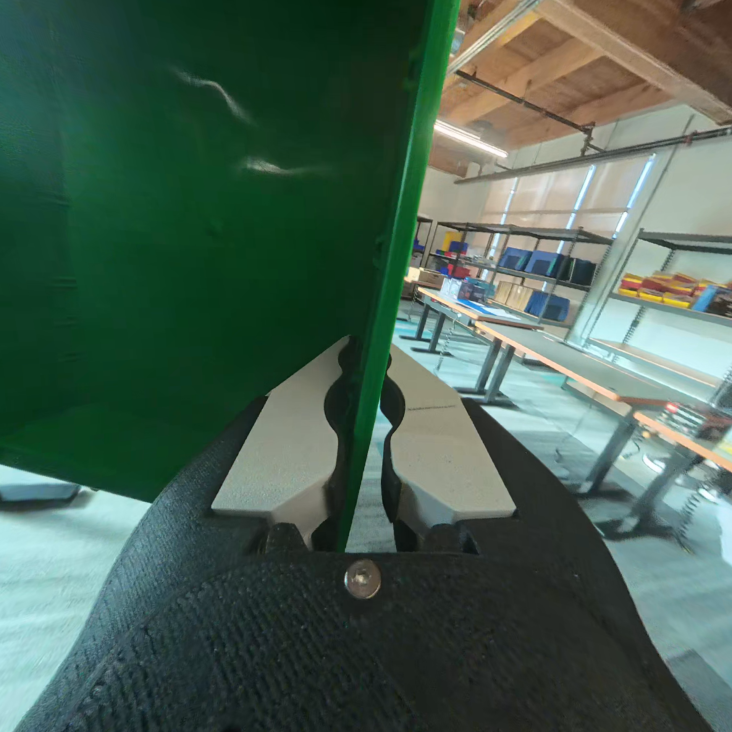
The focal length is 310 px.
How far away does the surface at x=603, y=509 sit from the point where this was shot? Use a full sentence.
Relative to the camera, the surface at x=603, y=509 sits at a depth of 1.83 m.
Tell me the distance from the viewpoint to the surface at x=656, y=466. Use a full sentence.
Measured from the camera, the surface at x=656, y=466 is 2.40 m away.
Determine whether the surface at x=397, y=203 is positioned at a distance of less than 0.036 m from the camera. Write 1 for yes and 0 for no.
0
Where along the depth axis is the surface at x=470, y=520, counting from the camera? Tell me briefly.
The surface at x=470, y=520 is at a depth of 0.06 m.
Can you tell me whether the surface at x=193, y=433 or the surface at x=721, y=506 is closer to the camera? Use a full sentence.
Of the surface at x=721, y=506 and the surface at x=193, y=433, the one nearer the lens is the surface at x=193, y=433.
